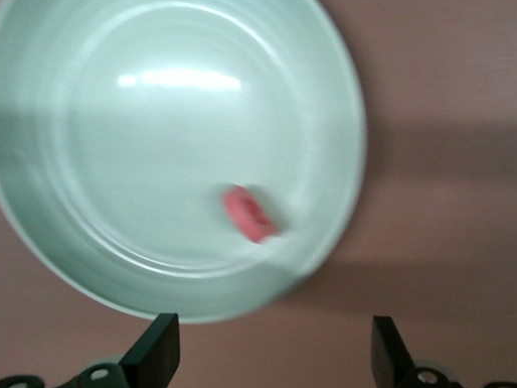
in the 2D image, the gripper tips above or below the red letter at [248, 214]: below
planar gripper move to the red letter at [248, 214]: left by 1.7 cm and up by 4.6 cm
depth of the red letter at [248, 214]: 21.1 cm
